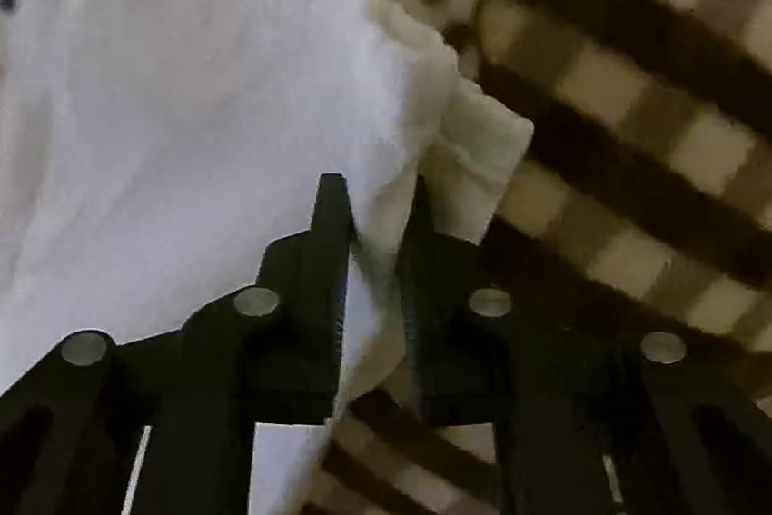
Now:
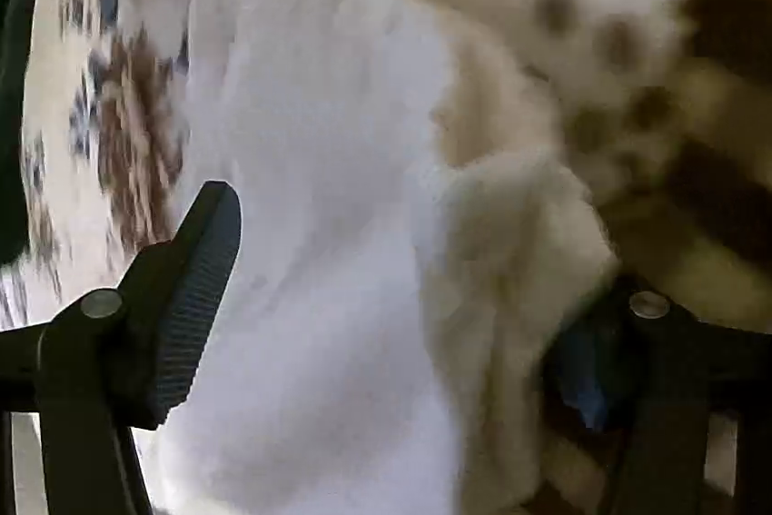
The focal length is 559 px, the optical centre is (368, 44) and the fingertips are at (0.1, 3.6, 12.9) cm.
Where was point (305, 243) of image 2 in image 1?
[136, 172]
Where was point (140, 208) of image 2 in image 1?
out of view
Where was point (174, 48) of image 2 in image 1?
out of view
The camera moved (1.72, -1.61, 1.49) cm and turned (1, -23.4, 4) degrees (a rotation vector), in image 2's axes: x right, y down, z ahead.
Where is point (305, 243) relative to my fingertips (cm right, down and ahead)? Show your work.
Match in image 1: (136, 172)
Lens distortion: too large to triangulate
Depth by eye ≈ 16.0 cm
Right of the camera ≈ -1.9 cm
Down from the camera ≈ 6.0 cm
From the fingertips = (right, down, depth) − fingertips = (-1.9, 6.0, 16.0) − (0.1, 3.6, 12.9) = (-2.0, 2.4, 3.1) cm
Between the fingers? no
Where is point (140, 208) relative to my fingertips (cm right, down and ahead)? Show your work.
Match in image 1: out of view, so can't triangulate
Depth by eye ≈ 30.2 cm
Right of the camera ≈ -13.6 cm
Down from the camera ≈ 9.7 cm
From the fingertips = (right, down, depth) − fingertips = (-13.6, 9.7, 30.2) − (0.1, 3.6, 12.9) = (-13.7, 6.1, 17.3) cm
Between the fingers? no
